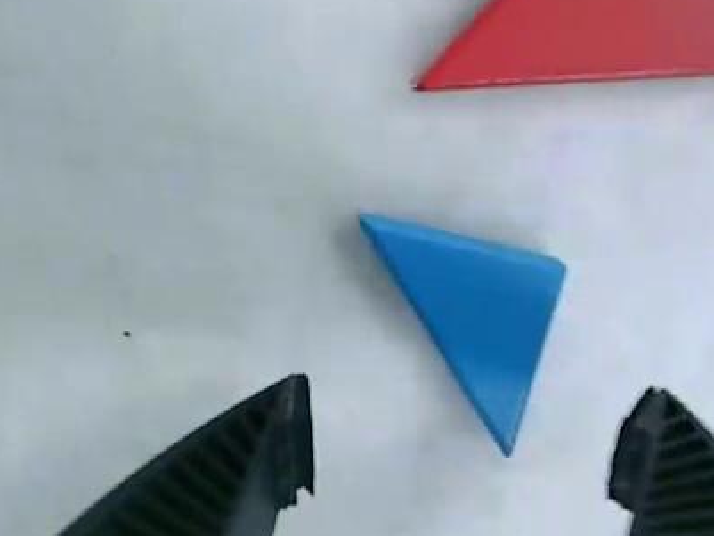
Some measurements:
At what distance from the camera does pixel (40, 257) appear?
0.13m.
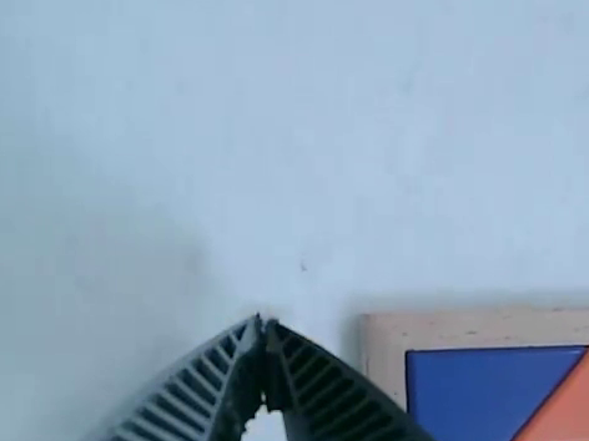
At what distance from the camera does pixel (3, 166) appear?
0.16m.
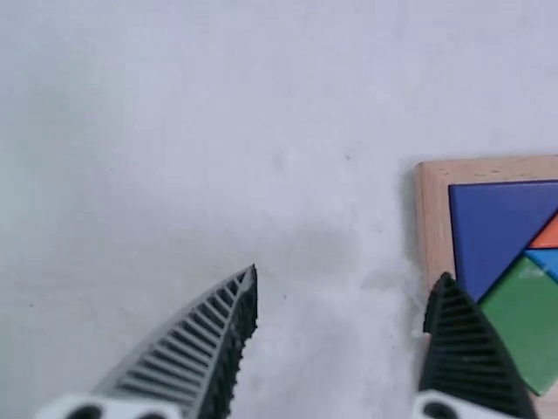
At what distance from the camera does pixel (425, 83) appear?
0.16m.
